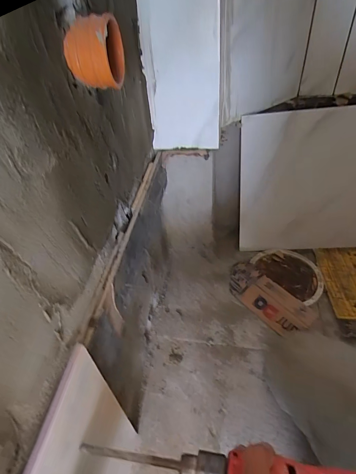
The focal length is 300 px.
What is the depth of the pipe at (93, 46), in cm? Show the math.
Opposite edges: (94, 13), (94, 88)
Real size ~ 7.9 cm
Size in pixels = 88 - 13 = 75 px
Distance = focal length * real size / size in pixels = 300 * 7.9 / 75 = 31.6 cm
